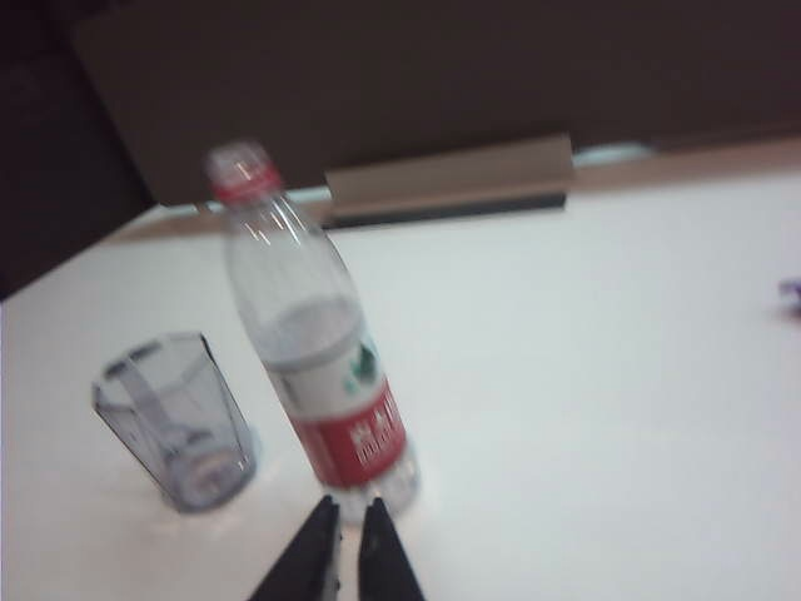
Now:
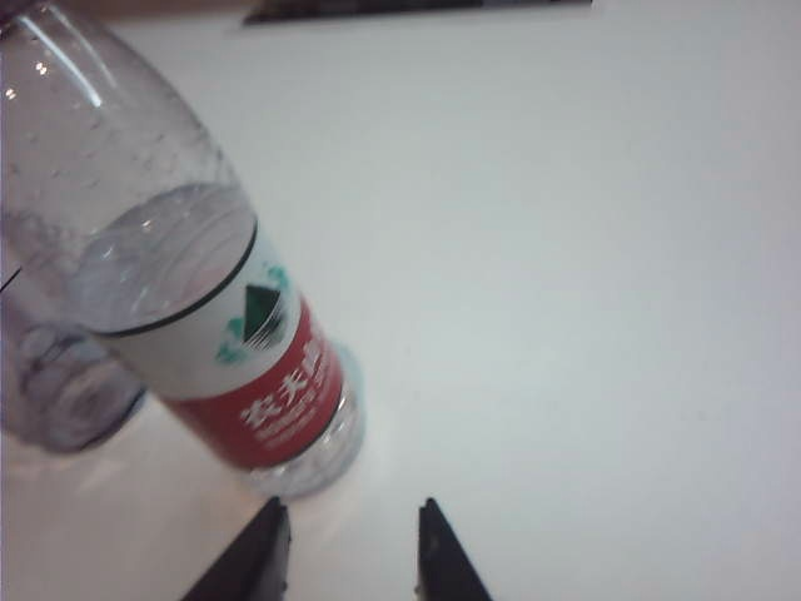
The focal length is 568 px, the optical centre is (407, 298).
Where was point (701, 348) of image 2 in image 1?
[657, 414]
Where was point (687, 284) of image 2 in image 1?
[646, 377]
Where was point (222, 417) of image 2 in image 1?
[339, 434]
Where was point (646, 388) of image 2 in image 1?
[620, 440]
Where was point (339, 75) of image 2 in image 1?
[390, 263]
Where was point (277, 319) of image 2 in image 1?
[374, 373]
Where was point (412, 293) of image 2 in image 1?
[451, 394]
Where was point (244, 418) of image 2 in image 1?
[353, 438]
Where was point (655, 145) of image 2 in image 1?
[619, 295]
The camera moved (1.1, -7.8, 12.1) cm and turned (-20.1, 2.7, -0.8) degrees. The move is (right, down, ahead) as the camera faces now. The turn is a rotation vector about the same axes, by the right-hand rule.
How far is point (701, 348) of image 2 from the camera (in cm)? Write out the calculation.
Match in image 1: (657, 414)
Lens distortion: small
With the camera's turn undone = (657, 414) rotated by (20.1, -2.7, 0.8) degrees = (623, 215)
Parallax in y = 215 - 348 = -133 px
Pixels from centre = 215 - 298 = -83 px
Depth = (focal length × move down - pixels from centre × move ahead) / parallax = (568 × (-7.8) - (-83) × 12.1) / (-133) = (-4430.4 - (-1004.3)) / (-133) = -3426.1 / (-133) = 25.8 cm
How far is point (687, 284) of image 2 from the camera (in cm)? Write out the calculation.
Match in image 1: (646, 377)
Lens distortion: small
With the camera's turn undone = (646, 377) rotated by (20.1, -2.7, 0.8) degrees = (618, 179)
Parallax in y = 179 - 284 = -105 px
Pixels from centre = 179 - 298 = -119 px
Depth = (focal length × move down - pixels from centre × move ahead) / parallax = (568 × (-7.8) - (-119) × 12.1) / (-105) = (-4430.4 - (-1439.9)) / (-105) = -2990.5 / (-105) = 28.5 cm
